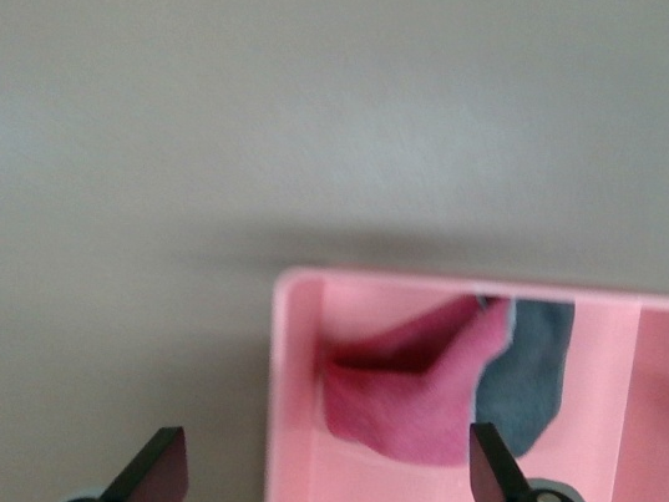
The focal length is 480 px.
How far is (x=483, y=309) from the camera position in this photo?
0.316 m

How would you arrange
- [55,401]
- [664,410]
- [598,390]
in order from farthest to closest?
[55,401] > [598,390] > [664,410]

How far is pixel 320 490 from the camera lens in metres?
0.357

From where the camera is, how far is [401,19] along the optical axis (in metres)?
0.319

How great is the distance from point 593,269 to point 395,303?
13.8 centimetres

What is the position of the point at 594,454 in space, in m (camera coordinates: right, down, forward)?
(0.187, 0.146, 0.332)

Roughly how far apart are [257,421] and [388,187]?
0.651 ft

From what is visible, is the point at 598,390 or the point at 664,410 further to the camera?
the point at 598,390

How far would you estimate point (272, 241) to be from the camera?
347mm

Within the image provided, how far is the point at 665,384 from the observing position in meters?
0.290

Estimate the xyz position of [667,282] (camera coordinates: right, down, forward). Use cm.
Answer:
(22.8, 2.1, 31.5)

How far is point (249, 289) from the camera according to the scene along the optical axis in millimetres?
353

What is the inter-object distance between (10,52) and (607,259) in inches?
17.46

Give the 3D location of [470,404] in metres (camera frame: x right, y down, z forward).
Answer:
(0.089, 0.100, 0.309)

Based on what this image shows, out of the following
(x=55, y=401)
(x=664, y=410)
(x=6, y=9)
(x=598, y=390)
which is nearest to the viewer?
(x=664, y=410)

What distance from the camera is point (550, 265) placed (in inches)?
12.77

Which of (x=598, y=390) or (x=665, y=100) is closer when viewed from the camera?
(x=665, y=100)

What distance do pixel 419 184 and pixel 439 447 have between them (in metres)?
0.177

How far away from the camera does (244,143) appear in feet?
1.121

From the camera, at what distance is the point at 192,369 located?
365mm

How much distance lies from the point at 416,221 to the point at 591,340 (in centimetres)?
14.7

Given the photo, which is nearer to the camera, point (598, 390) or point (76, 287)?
point (598, 390)

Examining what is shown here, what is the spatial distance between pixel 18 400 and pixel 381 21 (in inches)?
15.48
